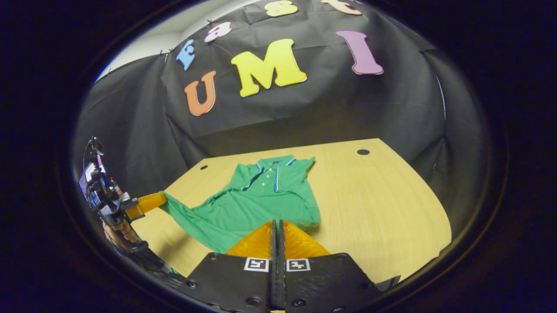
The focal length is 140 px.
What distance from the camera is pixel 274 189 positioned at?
424mm

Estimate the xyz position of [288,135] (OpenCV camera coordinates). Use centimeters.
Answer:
(4.4, -14.0, 68.1)

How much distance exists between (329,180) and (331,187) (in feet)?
0.120

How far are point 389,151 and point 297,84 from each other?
0.525 m

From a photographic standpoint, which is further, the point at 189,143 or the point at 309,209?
the point at 189,143

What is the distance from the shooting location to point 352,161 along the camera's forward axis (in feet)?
1.580

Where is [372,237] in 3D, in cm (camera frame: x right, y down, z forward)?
(19.3, 18.2, 19.9)

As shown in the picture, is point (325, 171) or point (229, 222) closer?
point (229, 222)

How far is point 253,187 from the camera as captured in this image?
462 mm

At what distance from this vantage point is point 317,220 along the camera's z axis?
0.290 m

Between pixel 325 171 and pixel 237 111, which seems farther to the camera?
pixel 237 111

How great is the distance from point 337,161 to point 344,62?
0.494 meters

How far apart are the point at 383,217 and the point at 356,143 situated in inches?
18.40

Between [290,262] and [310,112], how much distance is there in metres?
0.625

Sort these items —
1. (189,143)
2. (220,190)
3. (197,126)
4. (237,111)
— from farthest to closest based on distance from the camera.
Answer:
1. (189,143)
2. (197,126)
3. (237,111)
4. (220,190)

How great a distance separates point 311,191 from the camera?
1.250ft

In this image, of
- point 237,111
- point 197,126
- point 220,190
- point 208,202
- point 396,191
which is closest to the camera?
point 396,191

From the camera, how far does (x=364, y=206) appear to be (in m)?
0.282

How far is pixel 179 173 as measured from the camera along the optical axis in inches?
35.14

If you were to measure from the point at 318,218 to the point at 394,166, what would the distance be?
0.353 meters

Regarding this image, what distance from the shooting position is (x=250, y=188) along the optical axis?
46.4 centimetres

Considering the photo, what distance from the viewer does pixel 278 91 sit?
1.881 feet

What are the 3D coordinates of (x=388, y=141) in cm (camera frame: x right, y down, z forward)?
(54.4, -10.7, 53.6)
